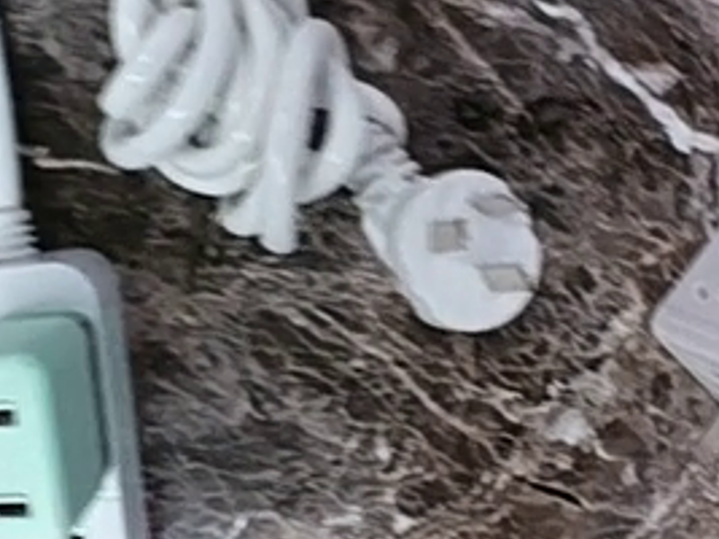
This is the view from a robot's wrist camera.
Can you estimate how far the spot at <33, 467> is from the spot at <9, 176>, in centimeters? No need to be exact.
About 9 cm, straight-line.
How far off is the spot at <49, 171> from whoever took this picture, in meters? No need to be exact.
It's 0.22 m away.
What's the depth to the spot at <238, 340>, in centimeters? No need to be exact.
About 23 cm.
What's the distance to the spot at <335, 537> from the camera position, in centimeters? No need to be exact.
Around 24 cm.
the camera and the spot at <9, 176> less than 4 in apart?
no
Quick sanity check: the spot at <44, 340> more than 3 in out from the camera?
yes
